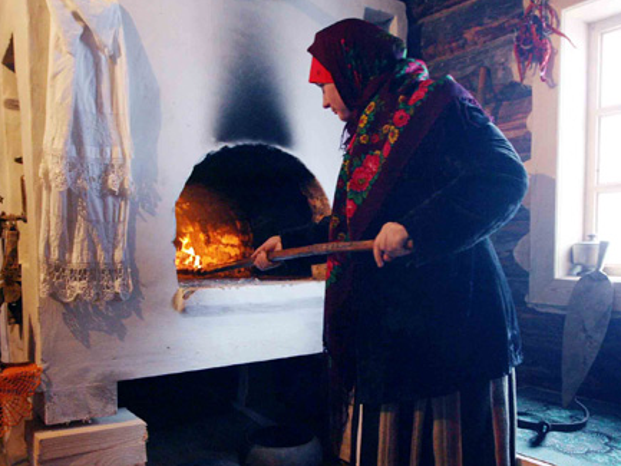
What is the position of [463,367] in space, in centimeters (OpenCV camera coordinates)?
(39, 34, 134)

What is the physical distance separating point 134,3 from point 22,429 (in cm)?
194

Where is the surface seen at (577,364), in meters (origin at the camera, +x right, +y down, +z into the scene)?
(1.07, 0.53, 2.11)

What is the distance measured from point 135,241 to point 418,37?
1964 millimetres

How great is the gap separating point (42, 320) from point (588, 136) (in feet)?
7.85

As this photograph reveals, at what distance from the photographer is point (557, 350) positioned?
2.33 meters

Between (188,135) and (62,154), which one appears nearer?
(62,154)

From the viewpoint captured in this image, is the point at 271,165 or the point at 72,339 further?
the point at 271,165

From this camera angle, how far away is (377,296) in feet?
4.62

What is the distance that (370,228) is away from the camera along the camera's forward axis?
1417 millimetres

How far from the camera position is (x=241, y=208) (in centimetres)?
316

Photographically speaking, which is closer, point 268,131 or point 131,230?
point 131,230

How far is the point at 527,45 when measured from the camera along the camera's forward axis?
240cm

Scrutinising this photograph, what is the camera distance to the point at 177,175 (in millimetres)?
2196

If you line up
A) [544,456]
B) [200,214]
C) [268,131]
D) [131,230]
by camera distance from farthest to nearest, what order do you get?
[200,214], [268,131], [131,230], [544,456]

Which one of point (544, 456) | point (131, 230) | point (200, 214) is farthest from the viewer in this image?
point (200, 214)

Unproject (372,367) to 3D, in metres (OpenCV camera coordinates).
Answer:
(0.16, 0.35, 1.35)

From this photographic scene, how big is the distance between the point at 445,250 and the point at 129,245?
131cm

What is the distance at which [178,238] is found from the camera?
3030 mm

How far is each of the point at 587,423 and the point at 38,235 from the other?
7.10 feet

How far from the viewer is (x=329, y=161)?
105 inches

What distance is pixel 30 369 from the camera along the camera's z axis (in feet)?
6.22

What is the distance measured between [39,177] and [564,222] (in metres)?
2.12
